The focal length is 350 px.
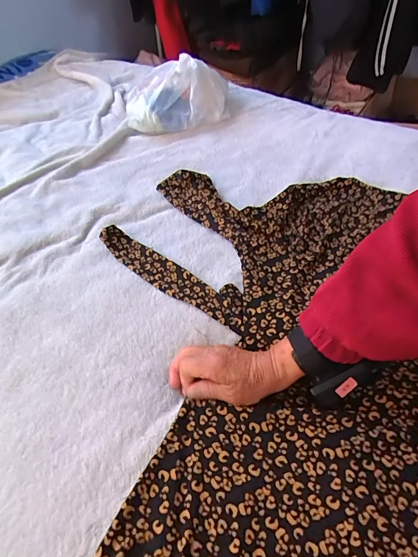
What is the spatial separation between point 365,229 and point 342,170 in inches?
7.12

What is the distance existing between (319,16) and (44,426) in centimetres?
119.8

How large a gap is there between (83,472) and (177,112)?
0.72m

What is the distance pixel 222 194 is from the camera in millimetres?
690

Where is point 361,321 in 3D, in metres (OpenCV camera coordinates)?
(0.146, 0.042, 0.340)

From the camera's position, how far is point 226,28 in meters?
1.19

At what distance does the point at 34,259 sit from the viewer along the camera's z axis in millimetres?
583

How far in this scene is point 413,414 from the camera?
1.285ft

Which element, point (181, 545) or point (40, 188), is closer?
point (181, 545)

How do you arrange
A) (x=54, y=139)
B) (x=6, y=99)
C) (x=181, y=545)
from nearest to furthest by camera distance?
1. (x=181, y=545)
2. (x=54, y=139)
3. (x=6, y=99)

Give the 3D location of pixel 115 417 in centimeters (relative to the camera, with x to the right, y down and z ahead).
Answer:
(-11.0, 16.3, 41.6)

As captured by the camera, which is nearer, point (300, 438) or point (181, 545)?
point (181, 545)

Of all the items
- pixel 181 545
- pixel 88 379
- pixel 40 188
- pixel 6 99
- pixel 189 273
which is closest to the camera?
pixel 181 545

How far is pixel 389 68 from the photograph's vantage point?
3.445 feet

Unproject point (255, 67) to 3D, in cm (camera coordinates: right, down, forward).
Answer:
(17.7, -79.6, 133.1)

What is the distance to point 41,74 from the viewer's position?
3.290 ft

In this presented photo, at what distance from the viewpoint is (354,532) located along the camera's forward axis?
1.066 feet

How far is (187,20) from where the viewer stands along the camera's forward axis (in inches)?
49.65

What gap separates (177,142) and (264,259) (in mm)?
418

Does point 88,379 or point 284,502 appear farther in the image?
point 88,379

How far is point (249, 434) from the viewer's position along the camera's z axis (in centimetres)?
39.5

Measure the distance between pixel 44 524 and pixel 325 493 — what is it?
27.8cm

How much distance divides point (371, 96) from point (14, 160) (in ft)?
4.06
